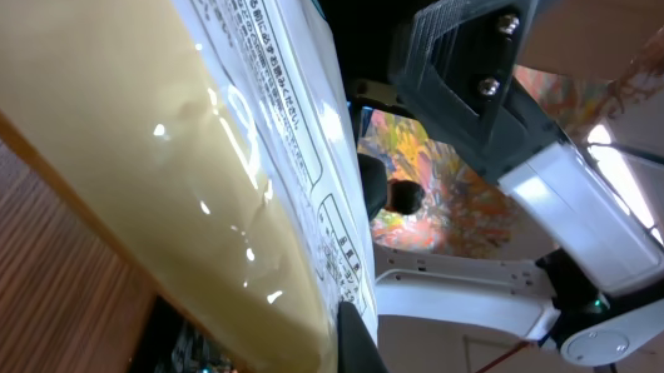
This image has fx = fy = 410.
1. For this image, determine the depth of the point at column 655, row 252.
Roughly 33.9 centimeters
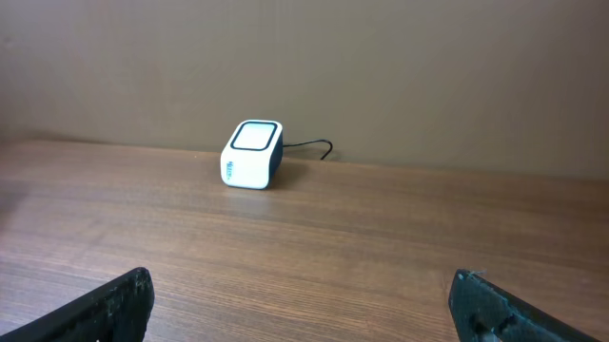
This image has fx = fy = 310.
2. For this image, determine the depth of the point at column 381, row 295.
Roughly 31.9 centimeters
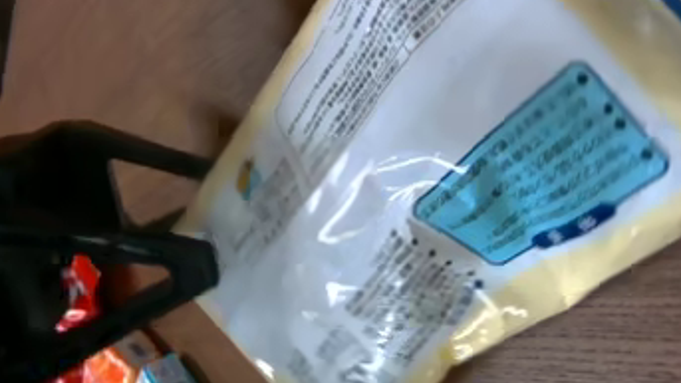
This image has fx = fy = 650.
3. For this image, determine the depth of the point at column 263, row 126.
Roughly 22.4 centimeters
